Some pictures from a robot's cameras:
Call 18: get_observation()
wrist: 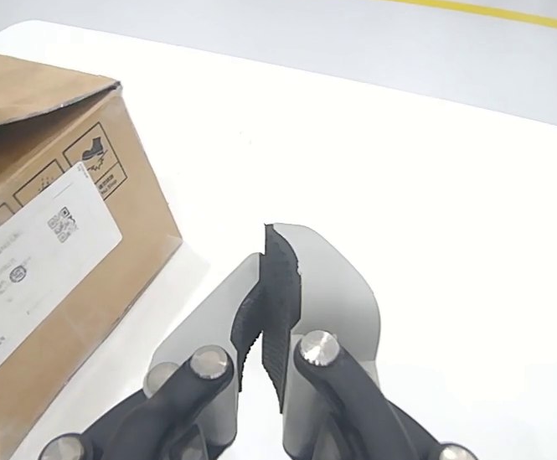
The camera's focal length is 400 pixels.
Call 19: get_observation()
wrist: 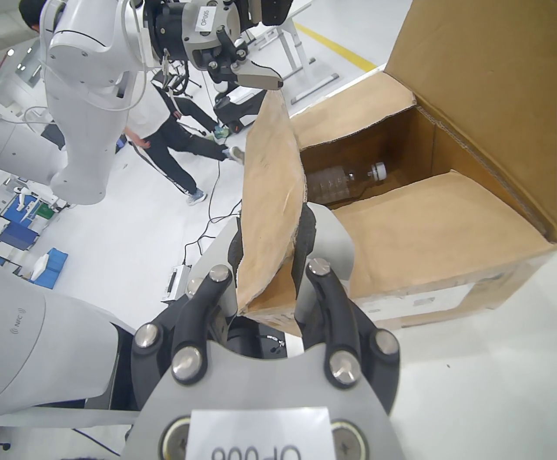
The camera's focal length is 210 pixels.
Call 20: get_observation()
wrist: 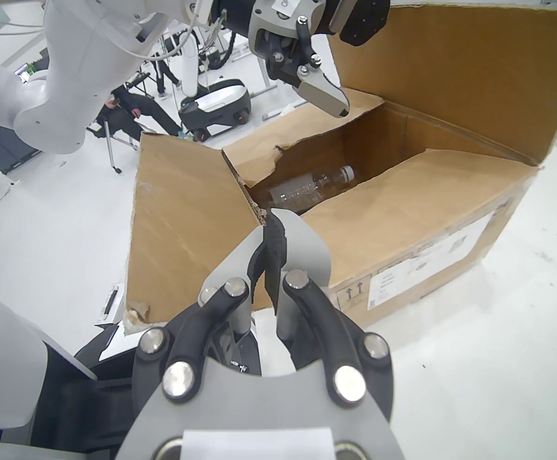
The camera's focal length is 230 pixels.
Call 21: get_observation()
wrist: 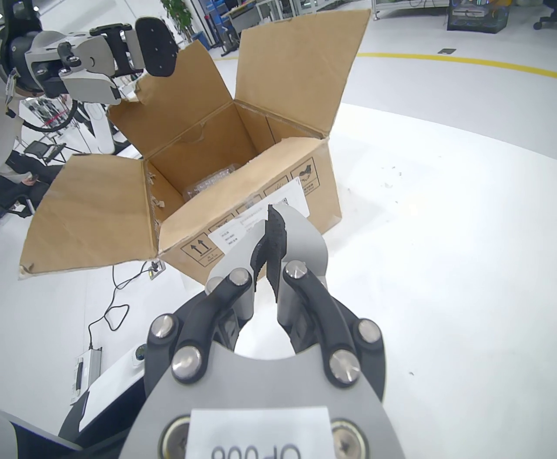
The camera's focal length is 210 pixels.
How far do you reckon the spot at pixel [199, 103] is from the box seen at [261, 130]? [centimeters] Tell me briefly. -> Roughly 14.1 cm in a straight line.
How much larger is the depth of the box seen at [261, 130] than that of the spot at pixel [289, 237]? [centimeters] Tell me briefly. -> Approximately 29.3 cm.
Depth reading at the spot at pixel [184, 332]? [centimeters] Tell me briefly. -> Approximately 6.5 cm.
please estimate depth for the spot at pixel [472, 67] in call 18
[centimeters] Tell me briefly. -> Maybe 159.8 cm.
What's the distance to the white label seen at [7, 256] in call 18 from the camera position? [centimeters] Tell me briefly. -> That's 22.7 cm.
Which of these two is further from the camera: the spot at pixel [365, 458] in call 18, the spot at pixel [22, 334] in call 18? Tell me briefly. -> The spot at pixel [22, 334] in call 18 is farther.
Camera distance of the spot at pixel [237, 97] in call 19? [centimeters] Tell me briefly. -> Somewhere near 196.7 cm.
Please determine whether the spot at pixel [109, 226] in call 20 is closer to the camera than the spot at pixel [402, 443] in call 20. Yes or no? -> No
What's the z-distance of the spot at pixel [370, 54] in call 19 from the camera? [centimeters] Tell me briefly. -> 177.7 cm, roughly.
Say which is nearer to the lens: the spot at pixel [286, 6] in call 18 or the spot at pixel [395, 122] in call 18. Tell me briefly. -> The nearer one is the spot at pixel [395, 122] in call 18.
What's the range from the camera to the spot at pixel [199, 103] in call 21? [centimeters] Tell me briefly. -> Maybe 41.0 cm.
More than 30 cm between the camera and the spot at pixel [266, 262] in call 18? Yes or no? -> No
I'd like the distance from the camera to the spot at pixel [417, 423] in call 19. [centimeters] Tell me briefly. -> Roughly 20.2 cm from the viewpoint.
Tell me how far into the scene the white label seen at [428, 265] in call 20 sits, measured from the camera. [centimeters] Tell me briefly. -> It's 21.4 cm away.
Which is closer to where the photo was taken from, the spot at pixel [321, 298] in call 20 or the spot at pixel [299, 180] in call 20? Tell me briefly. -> That's the spot at pixel [321, 298] in call 20.
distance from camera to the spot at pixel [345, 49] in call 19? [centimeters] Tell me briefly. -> 206.5 cm.
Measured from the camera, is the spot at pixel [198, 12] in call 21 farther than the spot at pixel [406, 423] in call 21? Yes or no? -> Yes
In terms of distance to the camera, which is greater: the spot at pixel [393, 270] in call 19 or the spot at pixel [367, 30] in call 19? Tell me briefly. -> The farther one is the spot at pixel [367, 30] in call 19.
